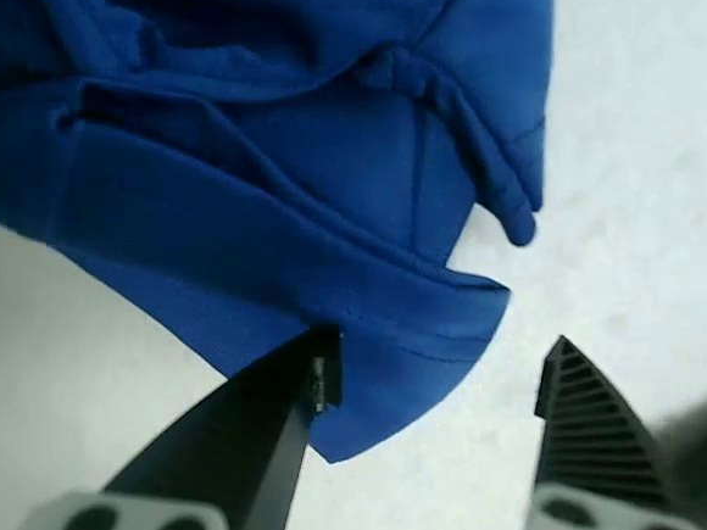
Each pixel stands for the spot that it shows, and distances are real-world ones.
the point at (x=432, y=109)–the point at (x=588, y=291) distance	67mm
the point at (x=461, y=55) camera distance	115mm
the point at (x=34, y=325) distance to camera	160mm
sensor-to-point at (x=115, y=377) distance	167mm
foreground pick, the point at (x=658, y=318) vs the point at (x=260, y=155)	the point at (x=260, y=155)
